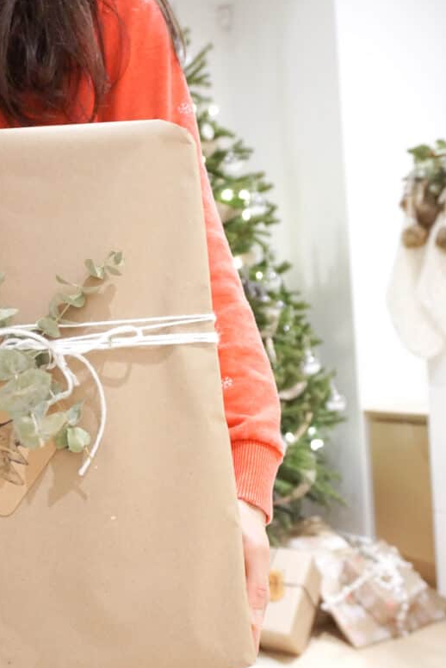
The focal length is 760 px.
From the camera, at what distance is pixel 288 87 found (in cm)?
321

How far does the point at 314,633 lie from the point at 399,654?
281 mm

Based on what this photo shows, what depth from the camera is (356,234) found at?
2886 mm

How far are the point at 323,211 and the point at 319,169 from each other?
0.17 m

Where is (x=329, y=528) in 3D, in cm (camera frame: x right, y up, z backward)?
(37, -68, -264)

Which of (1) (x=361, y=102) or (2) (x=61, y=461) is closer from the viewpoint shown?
(2) (x=61, y=461)

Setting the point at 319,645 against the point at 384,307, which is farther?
the point at 384,307

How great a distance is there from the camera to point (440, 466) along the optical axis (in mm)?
2188

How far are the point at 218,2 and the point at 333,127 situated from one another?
1.03m

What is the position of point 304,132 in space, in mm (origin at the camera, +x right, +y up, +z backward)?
(331, 820, -3127)

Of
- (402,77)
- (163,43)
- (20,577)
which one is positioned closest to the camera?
(20,577)

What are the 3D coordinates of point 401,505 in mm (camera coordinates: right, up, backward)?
(619, -595, -2603)

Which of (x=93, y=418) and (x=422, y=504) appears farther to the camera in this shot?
(x=422, y=504)

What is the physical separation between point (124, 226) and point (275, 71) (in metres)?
3.01

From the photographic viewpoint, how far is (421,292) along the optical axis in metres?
2.15

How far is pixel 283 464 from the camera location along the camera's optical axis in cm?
237

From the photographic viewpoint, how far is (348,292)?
288 cm

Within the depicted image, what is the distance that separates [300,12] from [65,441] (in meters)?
2.99

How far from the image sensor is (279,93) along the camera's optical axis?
129 inches

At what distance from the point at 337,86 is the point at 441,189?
39.6 inches

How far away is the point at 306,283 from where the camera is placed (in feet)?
10.4

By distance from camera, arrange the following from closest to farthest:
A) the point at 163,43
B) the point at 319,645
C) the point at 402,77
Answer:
the point at 163,43, the point at 319,645, the point at 402,77

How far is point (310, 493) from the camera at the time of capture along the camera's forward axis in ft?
8.71
